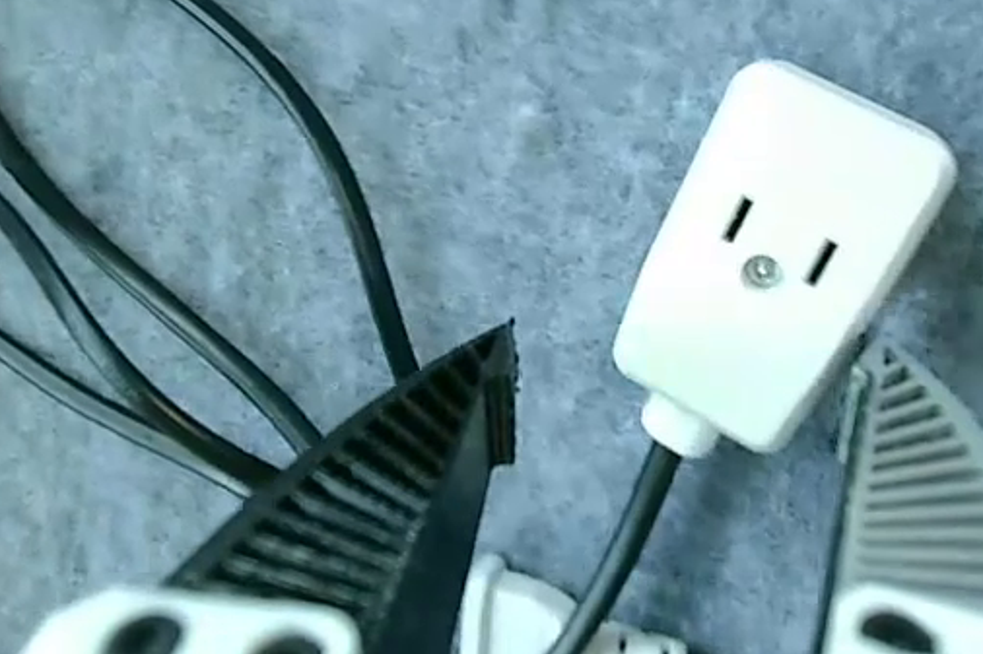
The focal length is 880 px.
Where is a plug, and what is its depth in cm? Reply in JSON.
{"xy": [807, 202], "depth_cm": 11.3}
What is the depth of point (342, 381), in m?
0.167
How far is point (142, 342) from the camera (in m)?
0.183
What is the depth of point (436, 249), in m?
0.155
